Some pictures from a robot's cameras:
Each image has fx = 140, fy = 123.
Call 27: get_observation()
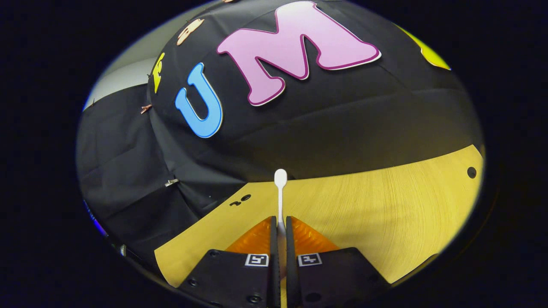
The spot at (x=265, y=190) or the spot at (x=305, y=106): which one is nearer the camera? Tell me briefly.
Should be the spot at (x=305, y=106).
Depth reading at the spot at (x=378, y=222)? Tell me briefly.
Somewhere near 17.8 cm.
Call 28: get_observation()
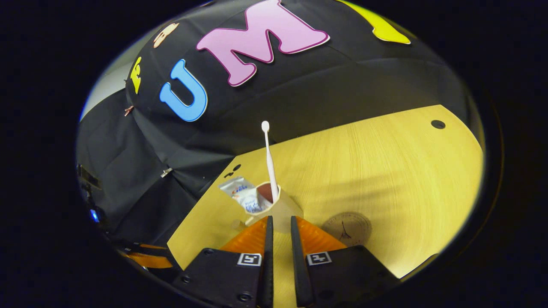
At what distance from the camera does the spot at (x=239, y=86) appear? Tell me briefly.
40.3 cm, roughly.
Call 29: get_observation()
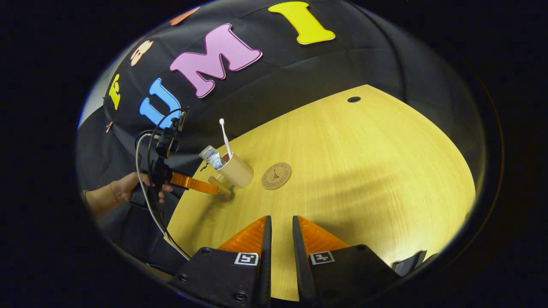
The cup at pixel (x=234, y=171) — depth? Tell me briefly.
Maybe 36.7 cm.
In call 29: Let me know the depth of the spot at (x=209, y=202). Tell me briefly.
Estimated at 45.3 cm.
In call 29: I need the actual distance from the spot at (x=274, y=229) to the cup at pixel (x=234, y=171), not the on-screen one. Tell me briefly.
Estimated: 20.5 cm.
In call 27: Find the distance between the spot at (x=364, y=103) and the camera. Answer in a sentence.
The spot at (x=364, y=103) sits about 23.8 cm away.
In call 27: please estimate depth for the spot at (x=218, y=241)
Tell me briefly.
Estimated at 33.6 cm.
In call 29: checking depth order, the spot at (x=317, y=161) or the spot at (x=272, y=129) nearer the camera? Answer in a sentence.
That would be the spot at (x=317, y=161).
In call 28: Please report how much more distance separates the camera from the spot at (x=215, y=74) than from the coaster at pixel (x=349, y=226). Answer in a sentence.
Depth difference is 19.1 cm.
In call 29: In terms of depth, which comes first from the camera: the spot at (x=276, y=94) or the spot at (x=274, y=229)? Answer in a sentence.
The spot at (x=274, y=229) is nearer.
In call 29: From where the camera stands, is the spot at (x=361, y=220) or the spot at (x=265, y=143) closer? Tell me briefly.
The spot at (x=361, y=220), it seems.
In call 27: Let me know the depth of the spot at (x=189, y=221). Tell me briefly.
Around 82.4 cm.
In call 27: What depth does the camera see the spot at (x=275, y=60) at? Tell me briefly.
25.3 cm.
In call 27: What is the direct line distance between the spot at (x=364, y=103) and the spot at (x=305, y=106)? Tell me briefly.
About 14.2 cm.
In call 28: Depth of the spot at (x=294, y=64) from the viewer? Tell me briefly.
31.1 cm, roughly.
